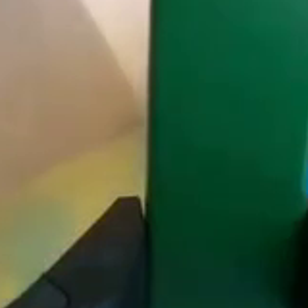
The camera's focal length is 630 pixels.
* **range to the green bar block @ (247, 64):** 0.082 metres
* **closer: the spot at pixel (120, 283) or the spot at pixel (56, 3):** the spot at pixel (120, 283)
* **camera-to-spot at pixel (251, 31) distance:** 0.081 metres
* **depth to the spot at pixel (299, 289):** 0.101 metres
